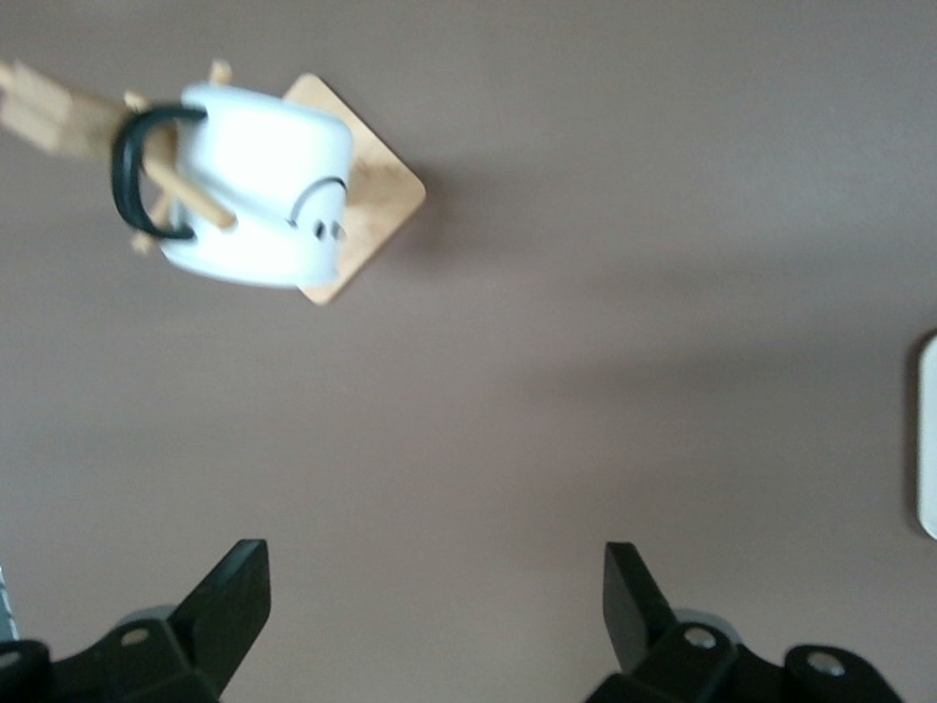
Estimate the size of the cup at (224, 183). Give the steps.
Real span ≈ 10.6 cm
Opposite edges: (112, 169), (344, 198)
Span in pixels = √((344 − 112)² + (198 − 169)²) = 234 px
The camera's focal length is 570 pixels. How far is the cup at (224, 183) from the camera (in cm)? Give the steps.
Distance from the camera = focal length × real span / span in pixels = 570 × 10.6 / 234 = 25.8 cm
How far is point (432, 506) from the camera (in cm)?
61.0
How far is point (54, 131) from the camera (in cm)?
23.0
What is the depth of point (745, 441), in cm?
57.2
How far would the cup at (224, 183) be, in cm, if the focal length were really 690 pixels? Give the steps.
Distance from the camera = focal length × real span / span in pixels = 690 × 10.6 / 234 = 31.3 cm
